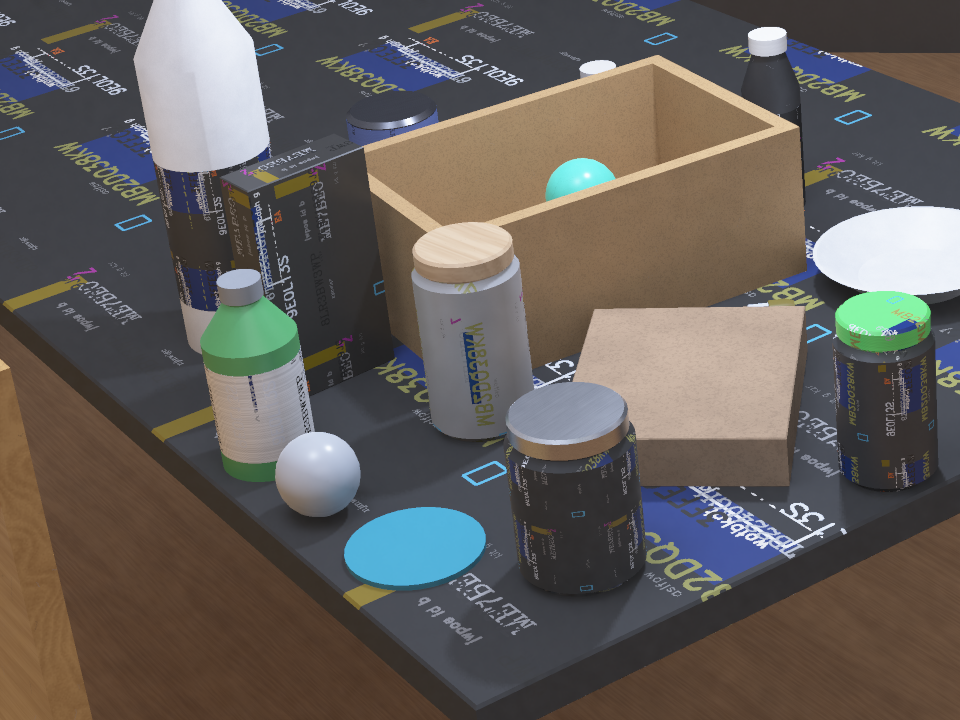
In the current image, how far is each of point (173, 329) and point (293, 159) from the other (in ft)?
0.775

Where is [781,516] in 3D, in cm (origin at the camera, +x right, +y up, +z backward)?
(19.4, -10.1, -153.1)

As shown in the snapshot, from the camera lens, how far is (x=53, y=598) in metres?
1.191

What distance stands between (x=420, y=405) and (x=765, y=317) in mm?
254

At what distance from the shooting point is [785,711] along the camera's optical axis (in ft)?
8.130

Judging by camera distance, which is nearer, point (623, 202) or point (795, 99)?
point (623, 202)

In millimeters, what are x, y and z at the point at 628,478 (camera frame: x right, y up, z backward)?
(90, -72, -1450)

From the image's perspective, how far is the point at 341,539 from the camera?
1.567 metres

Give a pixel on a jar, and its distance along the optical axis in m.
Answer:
(574,488), 1.433 m

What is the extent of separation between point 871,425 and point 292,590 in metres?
1.372

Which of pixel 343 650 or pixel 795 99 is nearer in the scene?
pixel 795 99

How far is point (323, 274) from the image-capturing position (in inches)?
67.50

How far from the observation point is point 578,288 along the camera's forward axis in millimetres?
1735

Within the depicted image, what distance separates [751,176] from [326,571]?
470 mm

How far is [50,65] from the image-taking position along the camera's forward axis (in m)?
2.426

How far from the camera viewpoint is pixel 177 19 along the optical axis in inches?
67.02

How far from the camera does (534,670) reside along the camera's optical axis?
141.4 centimetres

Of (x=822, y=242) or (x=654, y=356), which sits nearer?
(x=654, y=356)
